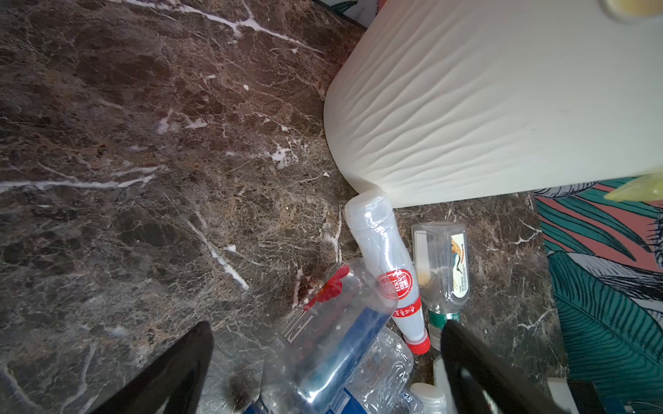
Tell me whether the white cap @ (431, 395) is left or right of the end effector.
Right, I think.

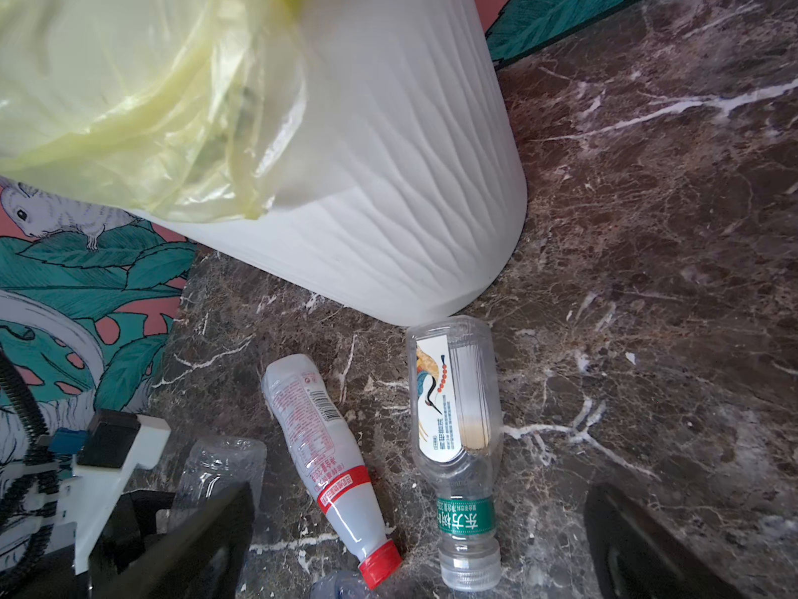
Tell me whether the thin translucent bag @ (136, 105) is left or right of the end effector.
Left, I think.

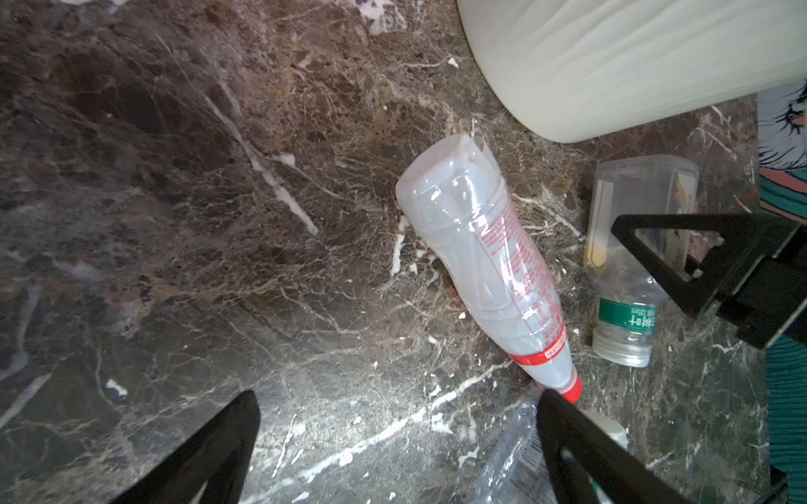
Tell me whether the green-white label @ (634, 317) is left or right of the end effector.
Right, I think.

